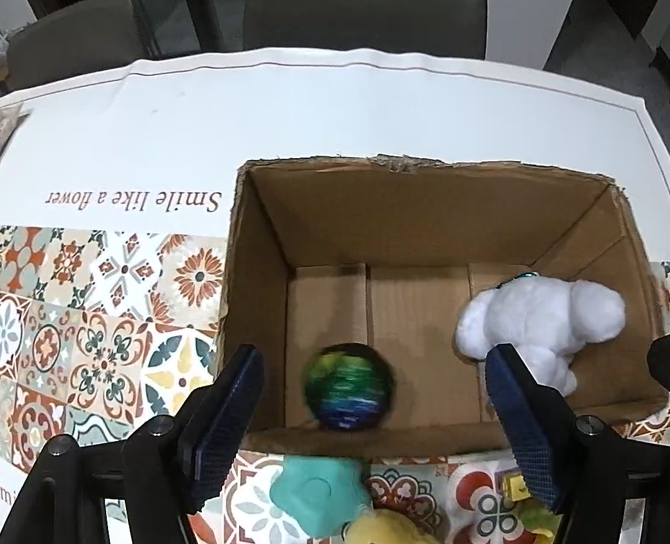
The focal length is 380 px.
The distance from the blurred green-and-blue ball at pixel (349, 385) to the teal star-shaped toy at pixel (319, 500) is 0.10 m.
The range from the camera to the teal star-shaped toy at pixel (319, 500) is 0.25 m.
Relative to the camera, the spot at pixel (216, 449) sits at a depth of 0.08 m.
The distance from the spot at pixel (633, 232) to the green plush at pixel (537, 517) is 0.21 m.
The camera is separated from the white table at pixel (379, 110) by 0.42 m.
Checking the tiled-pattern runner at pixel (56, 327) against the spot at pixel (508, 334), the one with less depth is the spot at pixel (508, 334).
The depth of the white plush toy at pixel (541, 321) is 0.22 m.
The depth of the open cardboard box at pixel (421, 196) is 0.22 m.
